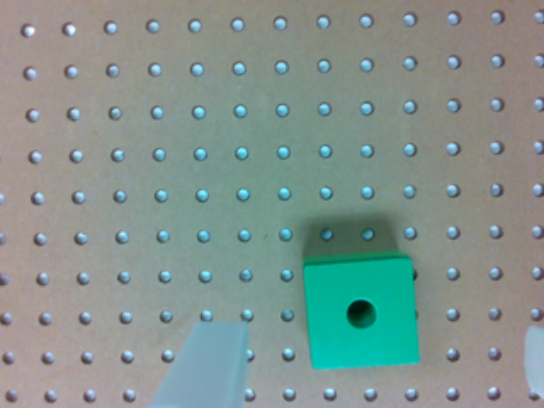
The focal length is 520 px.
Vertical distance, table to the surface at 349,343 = 3.1 centimetres
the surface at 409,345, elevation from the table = 3.1 centimetres
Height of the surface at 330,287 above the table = 3.2 centimetres
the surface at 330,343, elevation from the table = 3.1 centimetres
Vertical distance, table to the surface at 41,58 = 0.0 centimetres
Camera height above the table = 31.7 centimetres
